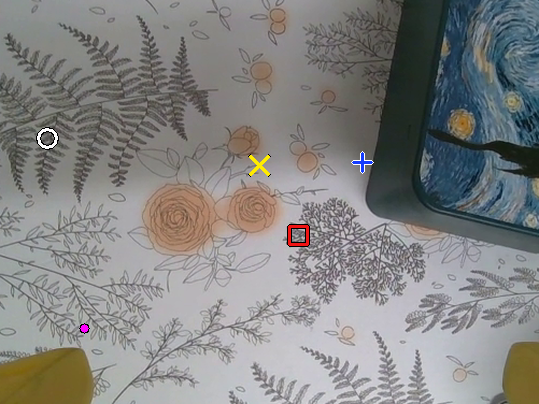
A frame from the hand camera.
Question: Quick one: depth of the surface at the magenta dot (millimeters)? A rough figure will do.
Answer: 229

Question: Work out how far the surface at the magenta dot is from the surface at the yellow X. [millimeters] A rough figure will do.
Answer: 131

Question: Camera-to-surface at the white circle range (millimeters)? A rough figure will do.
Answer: 239

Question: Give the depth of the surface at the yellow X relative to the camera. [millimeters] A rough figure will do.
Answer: 246

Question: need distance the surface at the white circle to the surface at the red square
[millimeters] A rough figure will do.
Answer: 151

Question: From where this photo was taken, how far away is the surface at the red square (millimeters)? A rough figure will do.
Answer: 243

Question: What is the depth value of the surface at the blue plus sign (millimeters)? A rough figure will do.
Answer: 251

